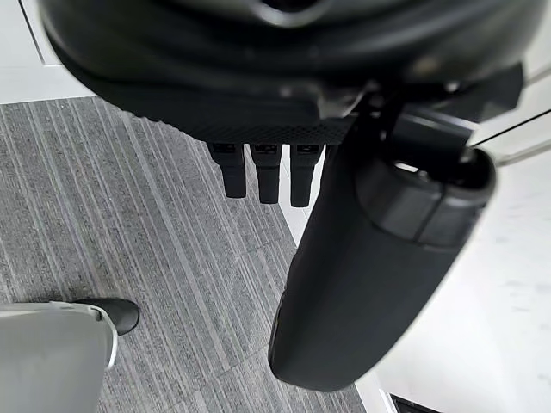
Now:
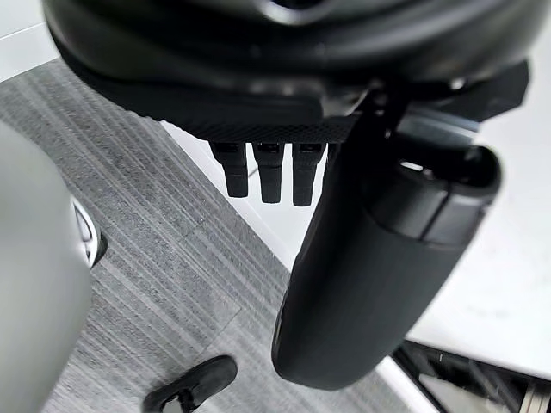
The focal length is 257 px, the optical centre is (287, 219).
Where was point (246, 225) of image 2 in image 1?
hidden
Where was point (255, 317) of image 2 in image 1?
hidden
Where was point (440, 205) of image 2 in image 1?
on the gripper
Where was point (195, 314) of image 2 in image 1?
[234, 328]
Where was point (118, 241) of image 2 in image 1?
[196, 236]
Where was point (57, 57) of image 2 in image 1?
hidden
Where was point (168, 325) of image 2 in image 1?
[208, 331]
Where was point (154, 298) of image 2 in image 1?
[205, 298]
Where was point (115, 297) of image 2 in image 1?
[175, 284]
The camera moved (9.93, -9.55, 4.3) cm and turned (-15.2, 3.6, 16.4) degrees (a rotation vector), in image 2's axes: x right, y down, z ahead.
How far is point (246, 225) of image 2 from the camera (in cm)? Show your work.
Same point in image 1: hidden, so can't triangulate
Depth ≈ 65.1 cm
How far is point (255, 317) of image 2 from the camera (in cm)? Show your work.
Same point in image 1: hidden, so can't triangulate
Depth ≈ 62.9 cm
